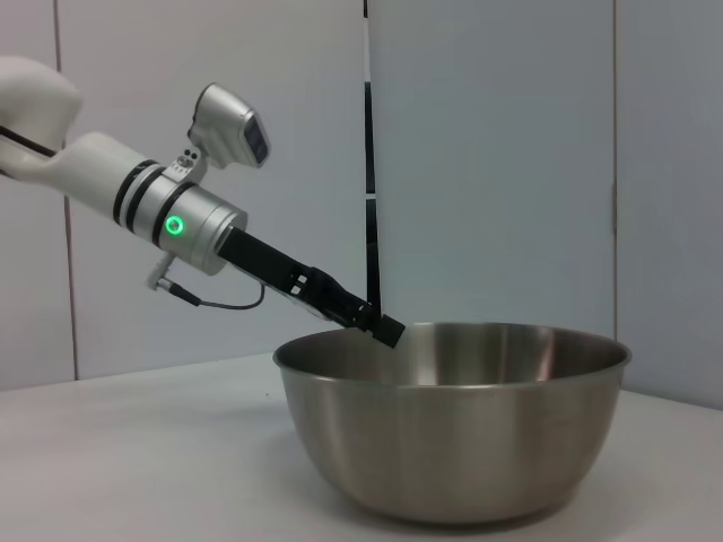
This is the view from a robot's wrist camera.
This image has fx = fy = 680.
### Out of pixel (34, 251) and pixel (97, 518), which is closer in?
pixel (97, 518)

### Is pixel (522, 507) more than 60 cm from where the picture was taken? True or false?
false

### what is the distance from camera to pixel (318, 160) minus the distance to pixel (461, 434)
about 61 cm

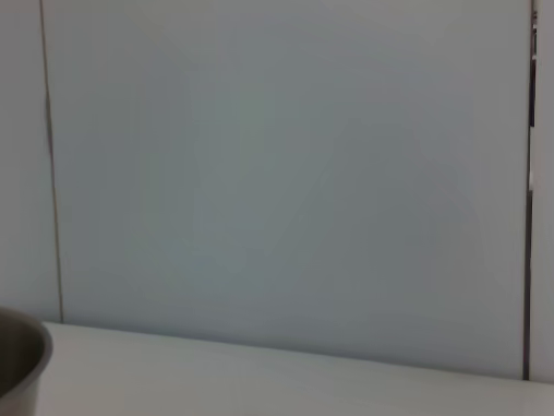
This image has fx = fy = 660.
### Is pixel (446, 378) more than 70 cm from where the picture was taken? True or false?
false

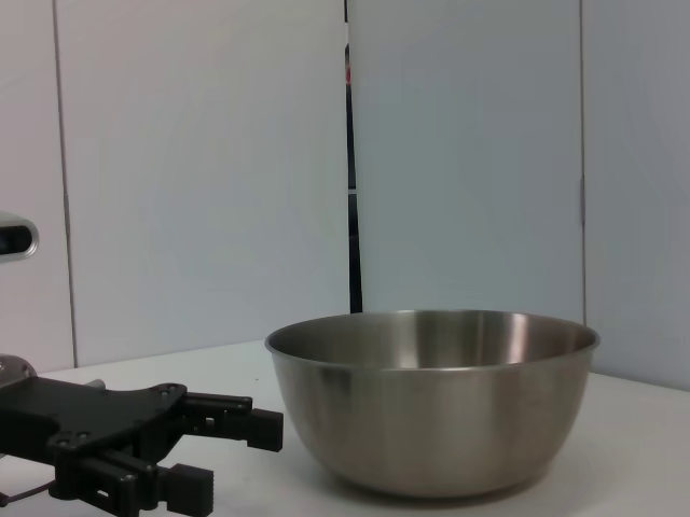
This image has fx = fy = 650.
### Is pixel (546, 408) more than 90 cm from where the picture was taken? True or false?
false

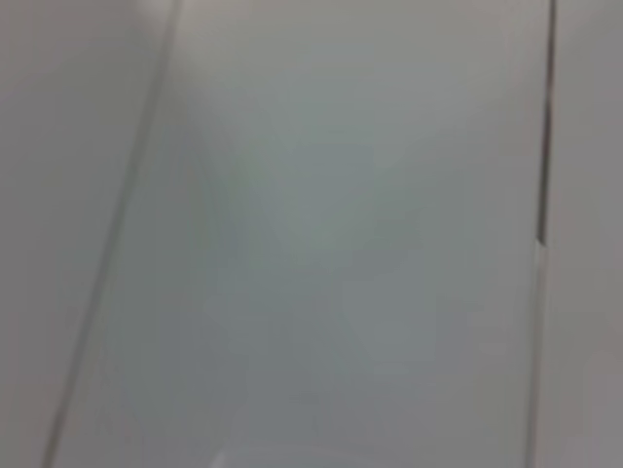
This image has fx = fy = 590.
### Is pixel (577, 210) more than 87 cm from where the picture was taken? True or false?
false

